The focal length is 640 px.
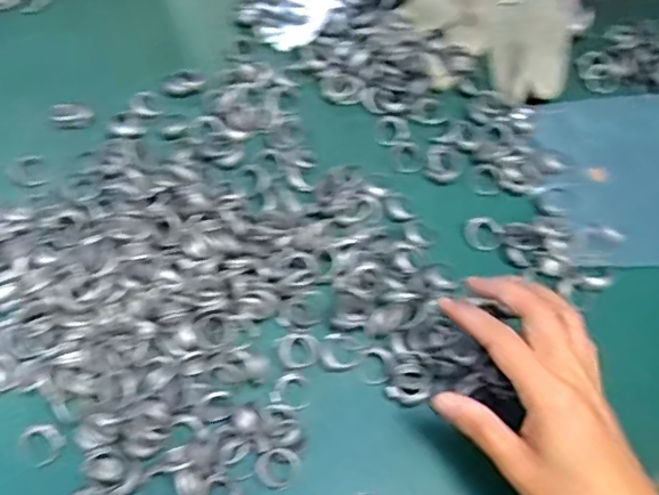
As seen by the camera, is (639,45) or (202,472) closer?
(202,472)

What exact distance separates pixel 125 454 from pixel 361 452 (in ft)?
0.448

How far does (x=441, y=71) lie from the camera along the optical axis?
20.31 inches

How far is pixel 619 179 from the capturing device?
48.7cm

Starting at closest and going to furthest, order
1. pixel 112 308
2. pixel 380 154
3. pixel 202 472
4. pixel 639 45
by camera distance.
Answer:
pixel 202 472, pixel 112 308, pixel 380 154, pixel 639 45

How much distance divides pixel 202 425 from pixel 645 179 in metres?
0.359

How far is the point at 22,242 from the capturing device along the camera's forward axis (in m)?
0.397

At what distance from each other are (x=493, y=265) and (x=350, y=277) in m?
0.099

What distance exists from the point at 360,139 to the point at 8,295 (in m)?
0.270

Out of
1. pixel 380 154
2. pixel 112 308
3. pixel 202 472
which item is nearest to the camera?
pixel 202 472

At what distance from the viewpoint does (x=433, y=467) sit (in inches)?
14.76

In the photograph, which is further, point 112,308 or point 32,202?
point 32,202

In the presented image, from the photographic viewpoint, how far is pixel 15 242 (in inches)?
15.68

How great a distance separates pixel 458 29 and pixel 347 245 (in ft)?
0.748

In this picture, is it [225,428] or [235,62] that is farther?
[235,62]

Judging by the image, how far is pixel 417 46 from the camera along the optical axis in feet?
1.715

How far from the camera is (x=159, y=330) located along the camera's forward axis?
38.0 cm

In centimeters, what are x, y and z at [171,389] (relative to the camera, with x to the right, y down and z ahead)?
(-9.3, 8.3, 36.6)

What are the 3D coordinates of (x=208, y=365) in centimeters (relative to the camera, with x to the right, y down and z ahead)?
(-7.3, 7.1, 37.7)

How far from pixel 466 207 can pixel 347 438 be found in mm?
185

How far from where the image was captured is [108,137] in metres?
0.458

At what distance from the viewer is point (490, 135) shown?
501 mm

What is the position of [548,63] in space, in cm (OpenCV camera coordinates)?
(16.3, -13.7, 51.2)
